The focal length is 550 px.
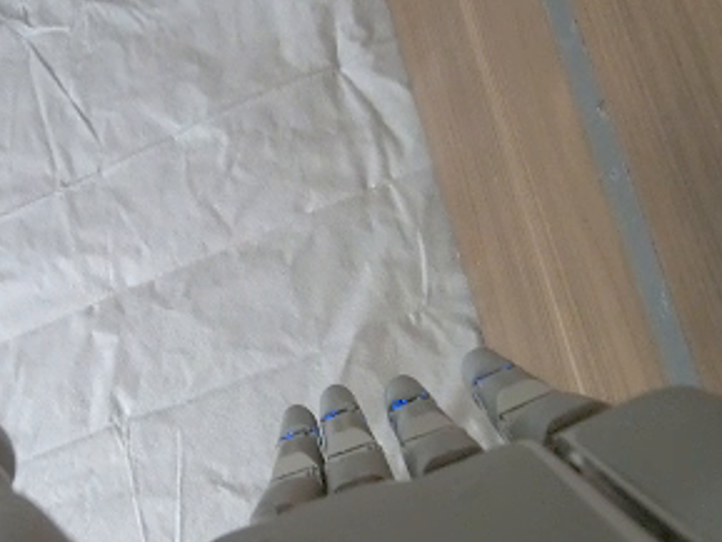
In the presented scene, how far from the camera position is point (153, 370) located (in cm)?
48.2

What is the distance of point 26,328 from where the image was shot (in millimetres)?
491

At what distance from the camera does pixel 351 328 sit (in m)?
0.500

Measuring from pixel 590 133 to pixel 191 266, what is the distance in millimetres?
347

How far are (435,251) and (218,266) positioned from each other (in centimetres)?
19.3

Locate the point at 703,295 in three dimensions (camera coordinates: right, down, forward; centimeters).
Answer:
(11.0, 1.0, 22.4)

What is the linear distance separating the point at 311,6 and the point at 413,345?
31.0cm

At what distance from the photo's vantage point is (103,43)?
1.815 feet

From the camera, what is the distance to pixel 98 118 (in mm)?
536

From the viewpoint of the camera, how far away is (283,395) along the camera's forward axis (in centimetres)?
48.2

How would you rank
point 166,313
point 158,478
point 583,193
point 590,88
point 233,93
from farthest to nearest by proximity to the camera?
1. point 233,93
2. point 166,313
3. point 158,478
4. point 583,193
5. point 590,88

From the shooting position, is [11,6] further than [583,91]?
Yes

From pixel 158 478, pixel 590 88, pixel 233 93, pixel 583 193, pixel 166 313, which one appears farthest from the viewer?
pixel 233 93

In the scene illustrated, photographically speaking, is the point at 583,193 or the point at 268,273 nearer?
the point at 583,193

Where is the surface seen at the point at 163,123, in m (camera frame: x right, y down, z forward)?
(-0.196, -0.134, 0.535)

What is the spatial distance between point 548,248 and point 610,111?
0.098 m

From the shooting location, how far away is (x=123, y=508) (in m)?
0.449

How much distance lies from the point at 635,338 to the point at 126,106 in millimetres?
474

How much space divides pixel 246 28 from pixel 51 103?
21.2cm

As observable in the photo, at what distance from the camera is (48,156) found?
0.528m

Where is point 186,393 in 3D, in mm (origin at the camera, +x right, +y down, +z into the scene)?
(-160, 102, 478)

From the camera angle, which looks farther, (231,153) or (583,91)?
(231,153)

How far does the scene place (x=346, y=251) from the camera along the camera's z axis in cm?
51.7
